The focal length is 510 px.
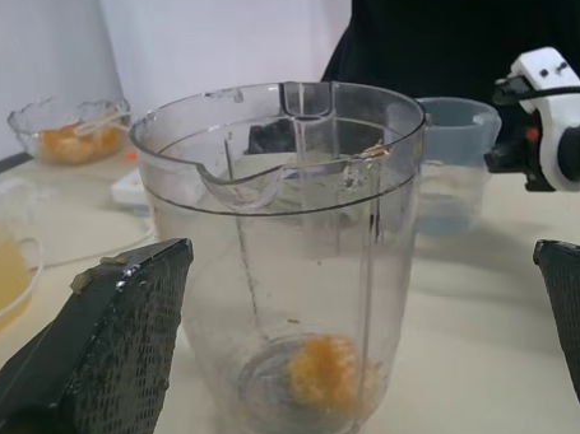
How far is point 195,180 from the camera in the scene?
179 mm

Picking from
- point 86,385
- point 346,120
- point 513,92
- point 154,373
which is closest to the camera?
point 86,385

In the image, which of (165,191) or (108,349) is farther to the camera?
(165,191)

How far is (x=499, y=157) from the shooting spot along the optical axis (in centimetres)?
42.2

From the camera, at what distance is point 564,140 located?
37.8 centimetres

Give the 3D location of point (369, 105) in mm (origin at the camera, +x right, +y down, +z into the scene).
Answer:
(41, -58, 255)

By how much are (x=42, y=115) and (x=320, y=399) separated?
661 mm

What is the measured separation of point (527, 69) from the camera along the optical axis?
0.389 meters

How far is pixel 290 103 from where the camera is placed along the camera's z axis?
0.274 metres

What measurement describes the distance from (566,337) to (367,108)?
7.39 inches

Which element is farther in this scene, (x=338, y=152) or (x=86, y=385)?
(x=338, y=152)

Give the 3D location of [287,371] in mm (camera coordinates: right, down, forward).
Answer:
(-1, 68, 222)

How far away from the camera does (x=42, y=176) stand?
0.667 m

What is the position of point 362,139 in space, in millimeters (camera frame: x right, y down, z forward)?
(39, -41, 265)

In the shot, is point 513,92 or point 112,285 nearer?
point 112,285

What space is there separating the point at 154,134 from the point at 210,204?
0.068m

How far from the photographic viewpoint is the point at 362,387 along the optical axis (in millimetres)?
248

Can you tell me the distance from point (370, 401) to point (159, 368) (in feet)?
0.672

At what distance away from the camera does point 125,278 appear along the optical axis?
0.074m

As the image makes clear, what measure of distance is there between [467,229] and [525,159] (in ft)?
0.289

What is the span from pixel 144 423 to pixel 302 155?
218mm

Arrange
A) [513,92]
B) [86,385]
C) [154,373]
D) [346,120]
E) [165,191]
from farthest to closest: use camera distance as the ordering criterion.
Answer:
1. [513,92]
2. [346,120]
3. [165,191]
4. [154,373]
5. [86,385]

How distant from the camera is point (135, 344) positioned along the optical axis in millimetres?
72
